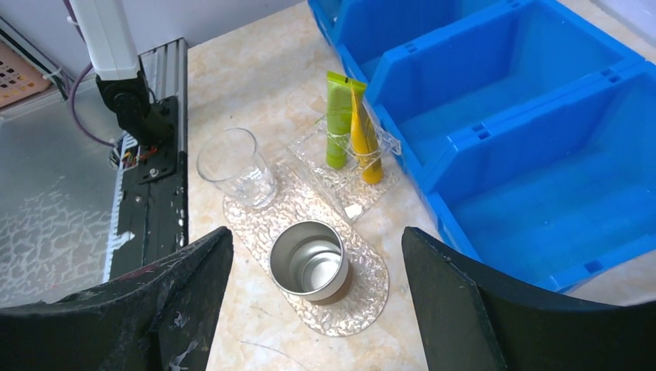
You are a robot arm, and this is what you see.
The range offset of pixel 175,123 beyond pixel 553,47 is 213mm.
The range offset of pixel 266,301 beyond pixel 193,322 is 305mm.
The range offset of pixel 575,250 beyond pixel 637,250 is 100mm.
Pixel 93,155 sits 636mm from the camera.
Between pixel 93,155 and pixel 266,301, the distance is 482mm.
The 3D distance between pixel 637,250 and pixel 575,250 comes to 106mm.
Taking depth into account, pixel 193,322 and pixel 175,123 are 587mm apart.
